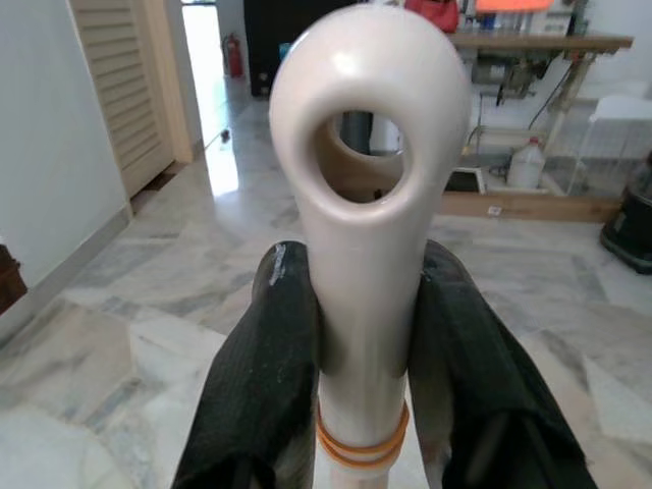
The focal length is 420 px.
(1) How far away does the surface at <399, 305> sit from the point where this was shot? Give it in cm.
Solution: Approximately 7.5 cm
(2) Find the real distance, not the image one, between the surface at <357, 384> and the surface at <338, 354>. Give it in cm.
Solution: Approximately 1.1 cm
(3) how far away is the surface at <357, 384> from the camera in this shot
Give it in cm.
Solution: Approximately 8.6 cm
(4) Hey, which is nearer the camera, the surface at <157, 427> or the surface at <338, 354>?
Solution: The surface at <338, 354>
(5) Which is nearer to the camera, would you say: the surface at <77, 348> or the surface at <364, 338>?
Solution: The surface at <364, 338>
